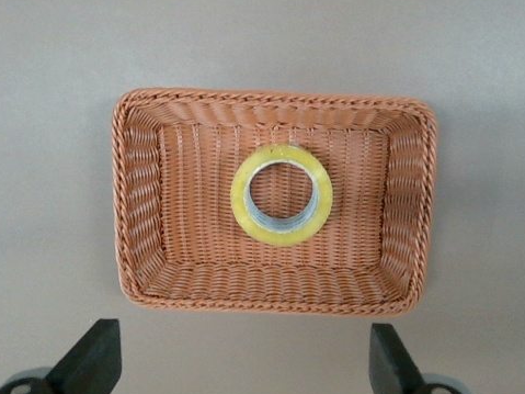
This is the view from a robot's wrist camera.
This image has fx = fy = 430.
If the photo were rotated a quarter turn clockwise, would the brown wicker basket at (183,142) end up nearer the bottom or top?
Top.
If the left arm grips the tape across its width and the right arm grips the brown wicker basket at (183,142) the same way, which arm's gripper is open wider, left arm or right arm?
Right arm.
